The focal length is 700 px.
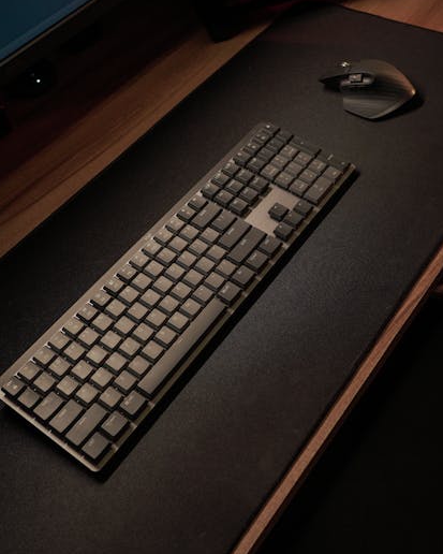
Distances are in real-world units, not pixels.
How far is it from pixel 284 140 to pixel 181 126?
154 millimetres

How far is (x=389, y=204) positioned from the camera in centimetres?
77

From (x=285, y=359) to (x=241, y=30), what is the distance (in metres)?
0.56

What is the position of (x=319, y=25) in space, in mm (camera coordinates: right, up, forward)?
(139, 358, 995)

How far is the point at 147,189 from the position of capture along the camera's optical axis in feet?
2.74

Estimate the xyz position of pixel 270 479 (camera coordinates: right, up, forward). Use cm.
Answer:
(4, -17, 60)

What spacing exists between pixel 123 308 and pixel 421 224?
327 millimetres

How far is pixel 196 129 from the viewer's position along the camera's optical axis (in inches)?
35.1

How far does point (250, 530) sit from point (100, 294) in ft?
0.88

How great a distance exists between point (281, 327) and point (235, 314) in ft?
0.16

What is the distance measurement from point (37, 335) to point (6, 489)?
160 millimetres

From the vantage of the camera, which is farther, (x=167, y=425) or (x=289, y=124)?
(x=289, y=124)

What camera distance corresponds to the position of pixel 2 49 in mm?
769

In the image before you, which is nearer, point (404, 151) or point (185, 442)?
point (185, 442)

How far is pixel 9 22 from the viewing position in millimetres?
763

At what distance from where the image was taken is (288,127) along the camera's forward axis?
2.86ft

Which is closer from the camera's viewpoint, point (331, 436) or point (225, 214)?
point (331, 436)

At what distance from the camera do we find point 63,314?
0.71m

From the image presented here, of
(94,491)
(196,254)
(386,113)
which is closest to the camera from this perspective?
(94,491)

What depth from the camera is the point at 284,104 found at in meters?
0.90

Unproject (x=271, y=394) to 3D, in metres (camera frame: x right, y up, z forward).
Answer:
(0.05, -0.11, 0.65)

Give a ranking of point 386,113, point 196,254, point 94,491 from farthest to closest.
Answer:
point 386,113, point 196,254, point 94,491

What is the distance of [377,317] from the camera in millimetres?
684
